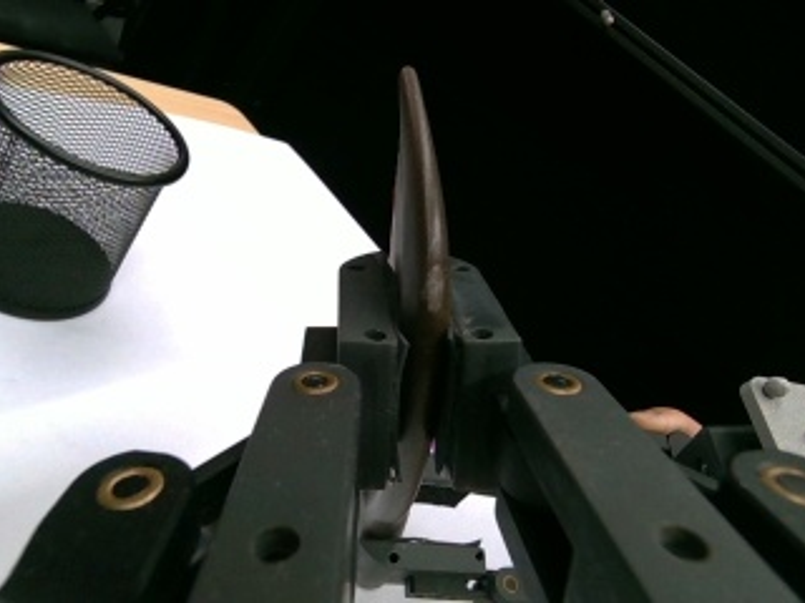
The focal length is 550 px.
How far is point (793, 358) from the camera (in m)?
0.942
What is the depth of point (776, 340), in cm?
95.2
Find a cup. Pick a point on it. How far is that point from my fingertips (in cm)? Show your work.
Where the fingertips would meet: at (415, 311), depth ~ 11.2 cm
Cup: at (28, 249), depth ~ 24.6 cm
Ahead = object depth - fingertip depth = 24.6 - 11.2 = 13.4 cm
Right of the fingertips ~ -16.3 cm
Down from the fingertips ~ -2.6 cm
Distance = sqrt(ahead**2 + right**2 + down**2) = sqrt(13.4**2 + (-16.3)**2 + (-2.6)**2) = 21.3 cm
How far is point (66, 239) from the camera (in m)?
0.247
